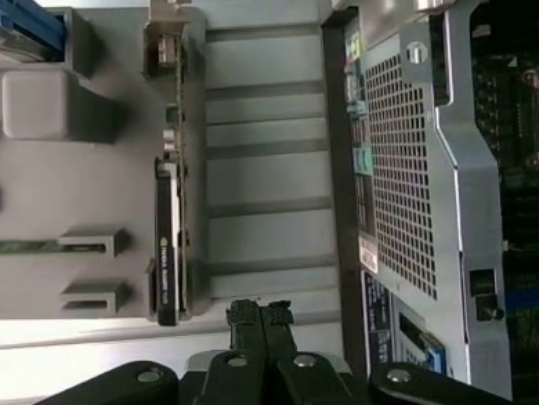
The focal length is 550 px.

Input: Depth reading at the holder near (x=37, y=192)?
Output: 35.5 cm
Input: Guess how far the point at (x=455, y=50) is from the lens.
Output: 22.1 cm
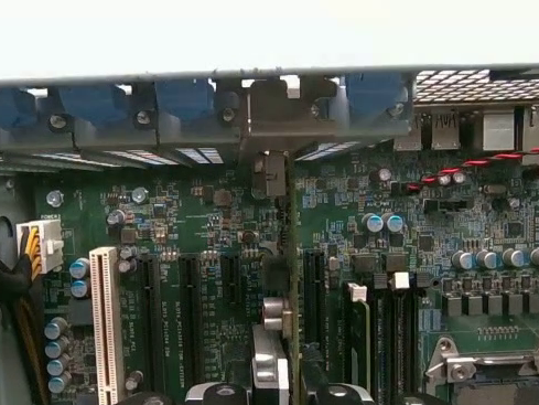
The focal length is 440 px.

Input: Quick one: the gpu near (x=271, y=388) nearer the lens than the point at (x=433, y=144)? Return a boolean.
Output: true
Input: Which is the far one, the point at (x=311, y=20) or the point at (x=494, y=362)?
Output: the point at (x=494, y=362)
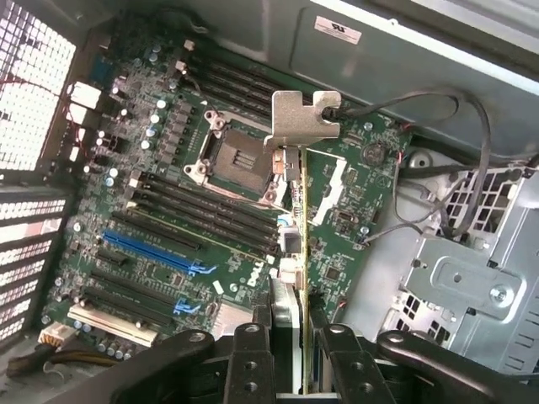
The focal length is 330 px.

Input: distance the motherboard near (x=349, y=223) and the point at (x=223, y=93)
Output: 17.6 cm
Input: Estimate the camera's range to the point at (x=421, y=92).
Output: 23.0 cm
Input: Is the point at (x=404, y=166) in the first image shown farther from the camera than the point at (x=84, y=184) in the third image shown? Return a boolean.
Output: false
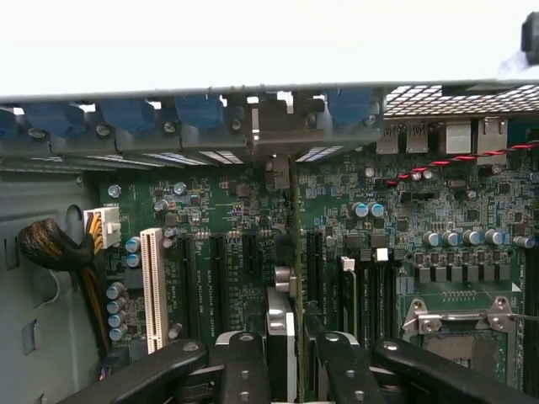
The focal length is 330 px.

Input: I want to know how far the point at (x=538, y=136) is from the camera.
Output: 20.6 cm
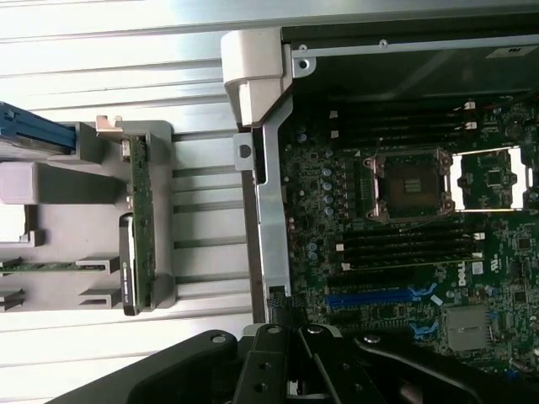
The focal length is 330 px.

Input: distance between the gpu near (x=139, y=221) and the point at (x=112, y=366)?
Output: 19.4 cm
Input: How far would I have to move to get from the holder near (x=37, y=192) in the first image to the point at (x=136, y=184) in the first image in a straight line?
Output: 6.6 cm
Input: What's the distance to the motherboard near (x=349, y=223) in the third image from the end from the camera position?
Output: 32.5 cm
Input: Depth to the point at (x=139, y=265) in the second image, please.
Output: 20.6 cm
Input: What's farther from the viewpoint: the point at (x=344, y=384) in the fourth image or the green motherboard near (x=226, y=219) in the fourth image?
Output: the green motherboard near (x=226, y=219) in the fourth image
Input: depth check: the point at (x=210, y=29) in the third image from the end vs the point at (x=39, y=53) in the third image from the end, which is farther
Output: the point at (x=210, y=29) in the third image from the end
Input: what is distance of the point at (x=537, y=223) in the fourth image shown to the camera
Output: 21.4 cm
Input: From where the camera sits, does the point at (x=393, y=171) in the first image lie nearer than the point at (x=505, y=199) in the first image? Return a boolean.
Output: true
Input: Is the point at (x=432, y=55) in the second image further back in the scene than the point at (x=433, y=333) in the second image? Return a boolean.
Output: false
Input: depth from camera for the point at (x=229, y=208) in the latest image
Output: 37.1 cm
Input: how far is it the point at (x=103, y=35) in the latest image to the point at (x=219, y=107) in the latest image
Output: 15.2 cm
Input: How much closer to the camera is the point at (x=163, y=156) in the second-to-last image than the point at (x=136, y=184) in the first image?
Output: 23.0 cm
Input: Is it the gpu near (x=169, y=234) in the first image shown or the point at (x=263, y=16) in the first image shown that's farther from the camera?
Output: the point at (x=263, y=16) in the first image shown
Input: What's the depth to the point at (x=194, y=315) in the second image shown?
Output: 21.2 cm
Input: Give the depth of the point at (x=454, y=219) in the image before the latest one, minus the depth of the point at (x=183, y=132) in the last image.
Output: -15.5 cm
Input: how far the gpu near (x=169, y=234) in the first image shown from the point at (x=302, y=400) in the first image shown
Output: 20.3 cm
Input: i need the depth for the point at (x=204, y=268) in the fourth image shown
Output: 21.4 cm
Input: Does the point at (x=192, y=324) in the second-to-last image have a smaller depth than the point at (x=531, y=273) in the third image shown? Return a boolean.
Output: true
